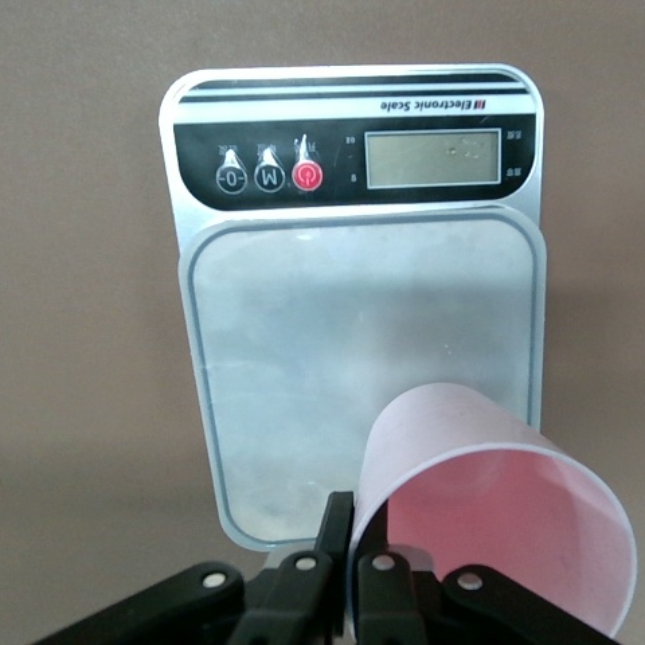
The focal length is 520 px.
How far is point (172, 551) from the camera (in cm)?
27.0
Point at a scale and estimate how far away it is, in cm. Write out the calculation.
Location: (356, 204)
Endpoints: (184, 311), (542, 301)
Size in the image = √((542 - 184)² + (311 - 301)²) = 358 px
Real size ≈ 14.2 cm
Depth = focal length · real size / size in the image = 520 · 14.2 / 358 = 20.6 cm
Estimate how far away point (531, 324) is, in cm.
21.6
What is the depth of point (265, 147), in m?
0.199
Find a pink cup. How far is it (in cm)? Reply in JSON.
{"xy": [480, 491], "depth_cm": 21.5}
